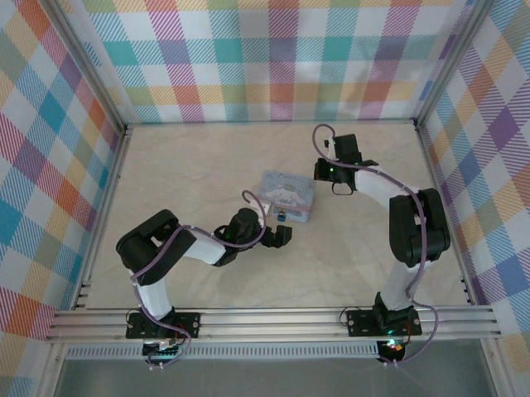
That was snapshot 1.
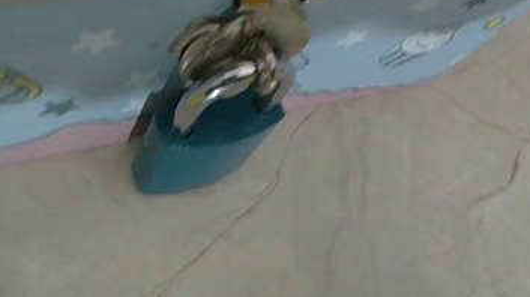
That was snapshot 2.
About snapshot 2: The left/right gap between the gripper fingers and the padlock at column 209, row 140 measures 1.3 cm to the left.
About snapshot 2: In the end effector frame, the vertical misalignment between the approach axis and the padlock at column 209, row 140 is 1.5 cm up.
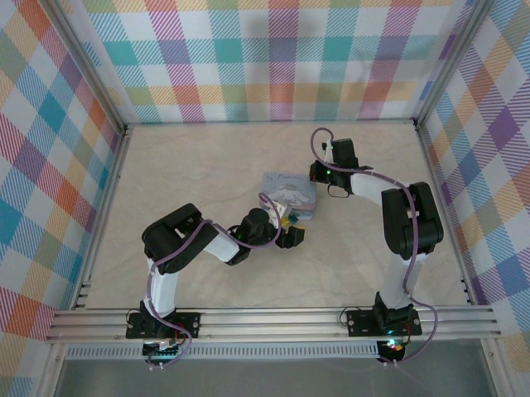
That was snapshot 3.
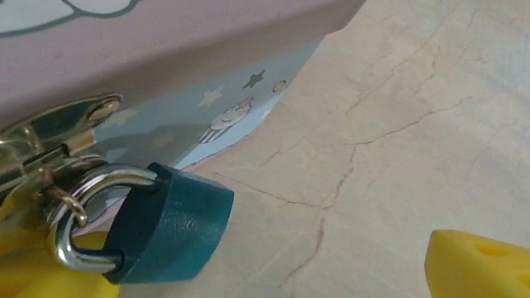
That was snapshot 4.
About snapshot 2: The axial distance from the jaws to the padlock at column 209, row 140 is 2.0 cm.
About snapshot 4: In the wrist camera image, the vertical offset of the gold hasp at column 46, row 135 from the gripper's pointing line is 4.3 cm up.
